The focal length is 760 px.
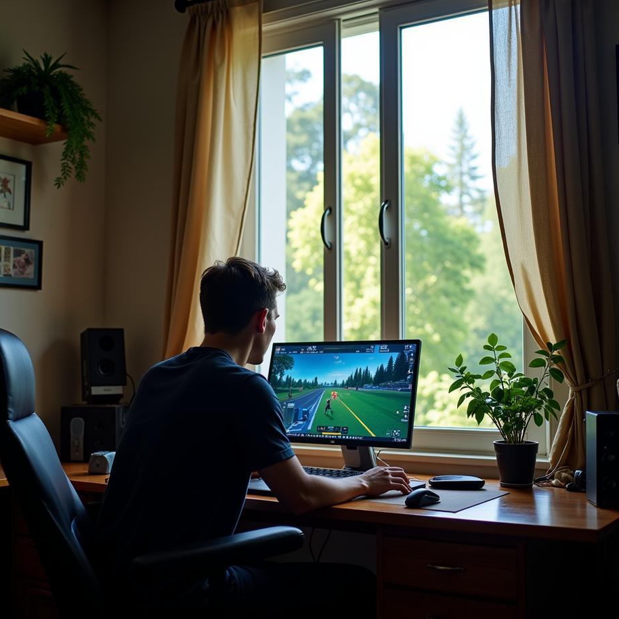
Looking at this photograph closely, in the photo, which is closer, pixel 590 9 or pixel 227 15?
pixel 590 9

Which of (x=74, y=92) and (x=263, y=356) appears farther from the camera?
(x=74, y=92)

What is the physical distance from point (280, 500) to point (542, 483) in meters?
0.97

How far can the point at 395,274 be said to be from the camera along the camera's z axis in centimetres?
294

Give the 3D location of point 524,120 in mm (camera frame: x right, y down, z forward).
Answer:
(730, -640, 2599)

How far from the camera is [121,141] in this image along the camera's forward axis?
3646 millimetres

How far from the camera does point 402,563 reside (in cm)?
198

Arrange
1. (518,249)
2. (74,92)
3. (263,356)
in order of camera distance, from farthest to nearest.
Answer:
(74,92), (518,249), (263,356)

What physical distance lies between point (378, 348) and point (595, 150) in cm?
95

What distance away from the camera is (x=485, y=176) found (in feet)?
9.61

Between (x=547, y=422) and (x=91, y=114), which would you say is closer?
(x=547, y=422)

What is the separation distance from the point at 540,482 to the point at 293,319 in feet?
4.30

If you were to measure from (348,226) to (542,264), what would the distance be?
1062mm

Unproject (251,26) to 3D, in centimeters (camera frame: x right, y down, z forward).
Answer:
(-24, -119, 320)

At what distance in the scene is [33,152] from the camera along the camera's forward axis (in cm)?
333

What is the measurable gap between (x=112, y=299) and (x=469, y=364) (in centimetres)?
170

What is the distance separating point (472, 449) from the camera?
2.77m

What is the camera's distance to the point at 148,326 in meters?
3.50

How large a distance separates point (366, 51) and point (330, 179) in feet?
1.81

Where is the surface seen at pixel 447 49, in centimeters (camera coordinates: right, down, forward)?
(54, -101, 298)

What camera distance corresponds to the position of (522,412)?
2352mm

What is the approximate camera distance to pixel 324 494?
197cm

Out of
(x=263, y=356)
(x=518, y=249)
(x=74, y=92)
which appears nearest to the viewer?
(x=263, y=356)
